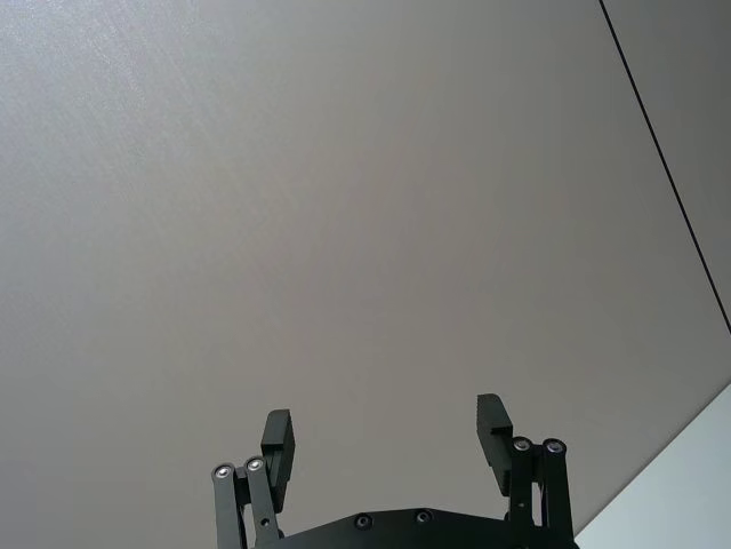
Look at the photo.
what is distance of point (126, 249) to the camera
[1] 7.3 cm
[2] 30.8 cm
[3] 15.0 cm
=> [2] 30.8 cm
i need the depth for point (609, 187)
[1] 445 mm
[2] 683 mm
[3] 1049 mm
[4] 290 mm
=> [1] 445 mm
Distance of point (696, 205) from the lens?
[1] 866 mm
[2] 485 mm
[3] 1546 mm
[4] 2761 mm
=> [2] 485 mm
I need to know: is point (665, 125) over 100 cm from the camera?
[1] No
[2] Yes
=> [1] No
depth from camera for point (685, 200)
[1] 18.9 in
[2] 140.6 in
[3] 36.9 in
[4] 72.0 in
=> [1] 18.9 in
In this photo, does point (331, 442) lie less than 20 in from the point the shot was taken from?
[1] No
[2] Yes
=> [2] Yes
